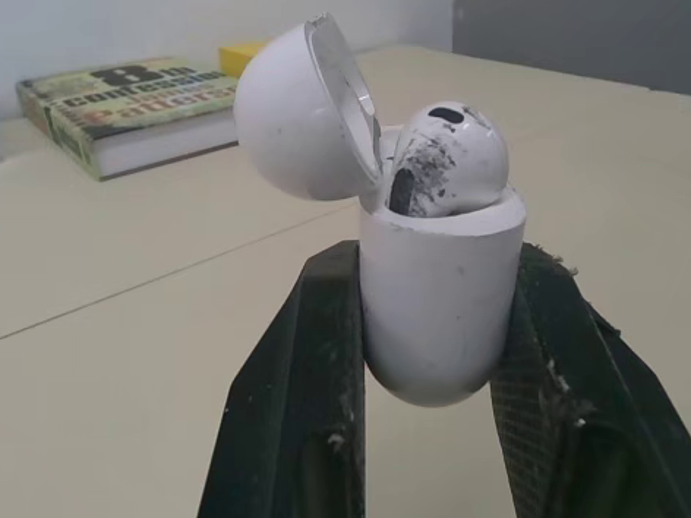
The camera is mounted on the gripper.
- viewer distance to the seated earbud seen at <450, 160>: 67 millimetres
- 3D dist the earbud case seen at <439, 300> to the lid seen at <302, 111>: 27 millimetres
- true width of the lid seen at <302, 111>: 17 millimetres
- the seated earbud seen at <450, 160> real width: 14 millimetres
